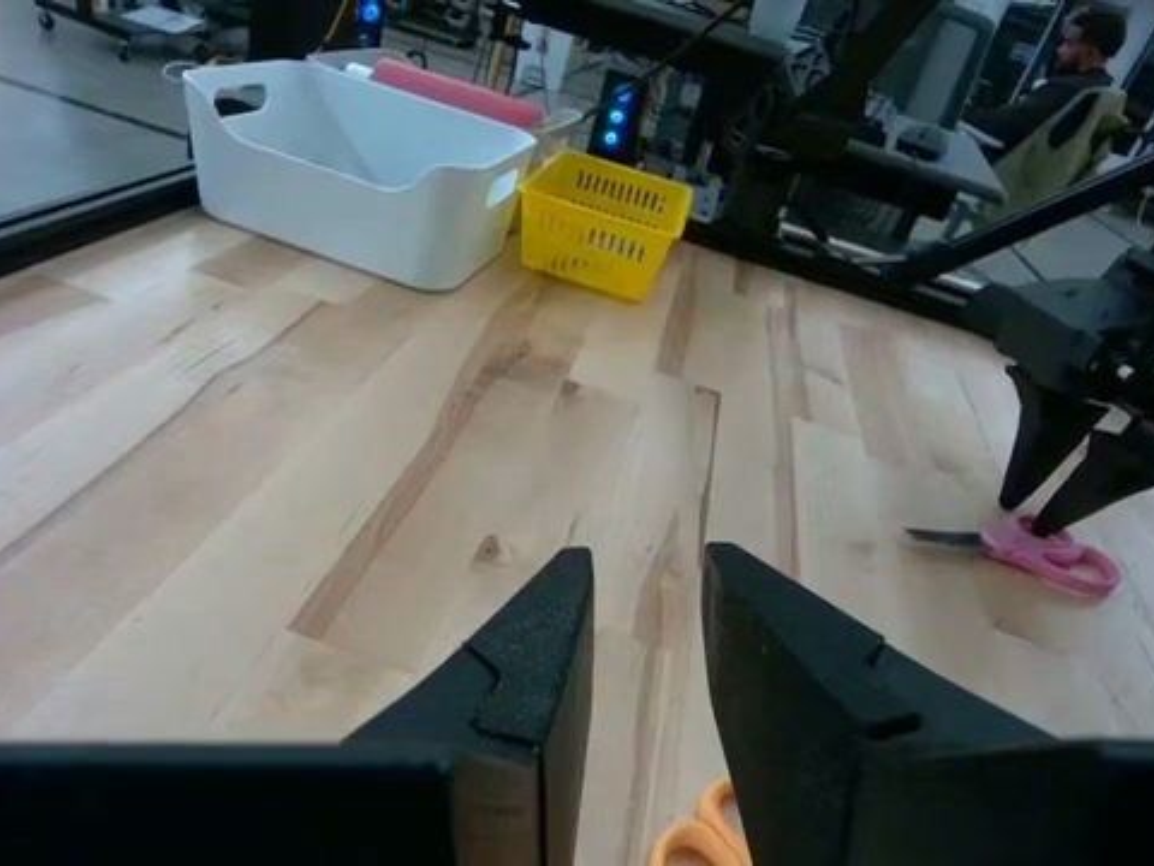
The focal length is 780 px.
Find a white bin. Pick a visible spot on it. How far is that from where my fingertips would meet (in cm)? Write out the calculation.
Where the fingertips would meet: at (649, 577), depth ≈ 11.0 cm
White bin: at (369, 152), depth ≈ 57.9 cm
Ahead = object depth − fingertip depth = 57.9 − 11.0 = 46.9 cm
Right of the fingertips ≈ -16.5 cm
Down from the fingertips ≈ -23.4 cm
Total distance = √(ahead² + right² + down²) = √(46.9² + (-16.5)² + (-23.4)²) = 54.9 cm
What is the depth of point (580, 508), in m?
0.342
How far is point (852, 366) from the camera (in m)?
0.554
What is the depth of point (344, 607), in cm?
26.6
